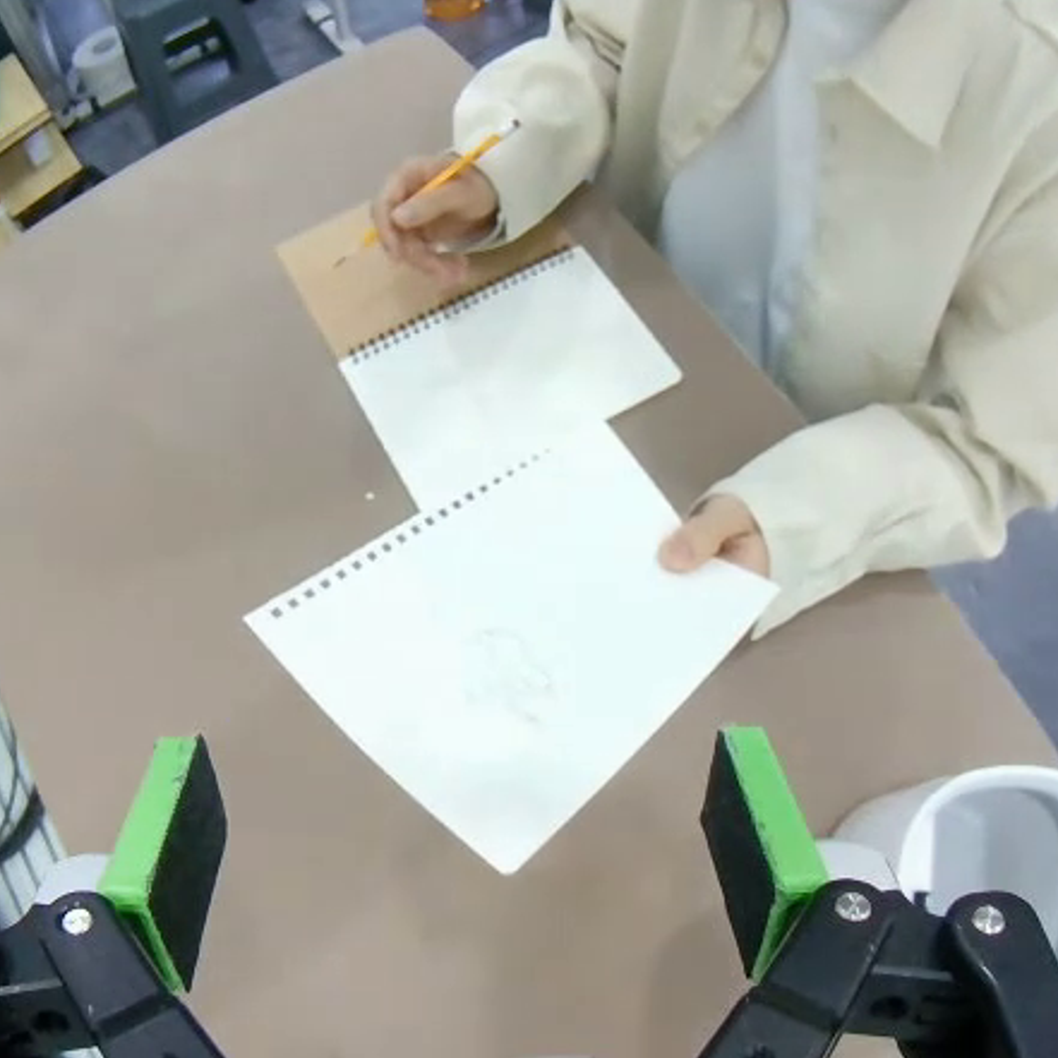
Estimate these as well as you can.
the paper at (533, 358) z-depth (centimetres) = 61.6
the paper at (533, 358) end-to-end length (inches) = 8.1
